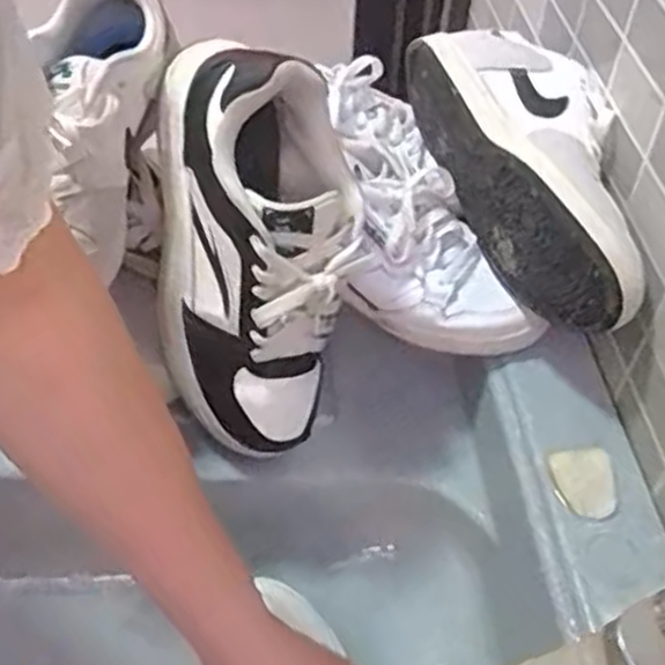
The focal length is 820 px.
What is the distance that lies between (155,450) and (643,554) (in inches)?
11.74

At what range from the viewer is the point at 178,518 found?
40.9 centimetres

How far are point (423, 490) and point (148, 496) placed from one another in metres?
0.256

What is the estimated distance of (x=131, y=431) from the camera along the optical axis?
392 millimetres

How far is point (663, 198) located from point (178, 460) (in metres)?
0.317

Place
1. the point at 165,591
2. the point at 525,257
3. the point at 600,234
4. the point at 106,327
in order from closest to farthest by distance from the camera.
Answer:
1. the point at 106,327
2. the point at 165,591
3. the point at 600,234
4. the point at 525,257

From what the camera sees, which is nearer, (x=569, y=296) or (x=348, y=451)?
(x=569, y=296)

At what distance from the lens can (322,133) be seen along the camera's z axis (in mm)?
502

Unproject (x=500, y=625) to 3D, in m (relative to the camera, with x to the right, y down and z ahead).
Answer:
(0.119, 0.207, 0.581)

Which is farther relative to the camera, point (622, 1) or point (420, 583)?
point (420, 583)

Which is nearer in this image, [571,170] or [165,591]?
[165,591]

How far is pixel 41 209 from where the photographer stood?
1.127ft

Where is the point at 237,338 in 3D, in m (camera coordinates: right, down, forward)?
(-0.062, 0.004, 0.532)

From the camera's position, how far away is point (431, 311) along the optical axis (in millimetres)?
567

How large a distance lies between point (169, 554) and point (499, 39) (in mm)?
414

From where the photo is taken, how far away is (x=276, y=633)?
455 mm

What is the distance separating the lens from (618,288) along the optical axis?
47.5 cm

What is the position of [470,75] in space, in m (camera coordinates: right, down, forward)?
(0.095, -0.177, 0.556)

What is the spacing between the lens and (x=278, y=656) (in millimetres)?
451

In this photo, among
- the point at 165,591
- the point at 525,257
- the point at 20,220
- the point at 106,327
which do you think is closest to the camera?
the point at 20,220

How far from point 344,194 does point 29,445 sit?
0.242 meters

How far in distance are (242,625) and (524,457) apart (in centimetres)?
21.4

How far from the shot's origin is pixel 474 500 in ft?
1.942
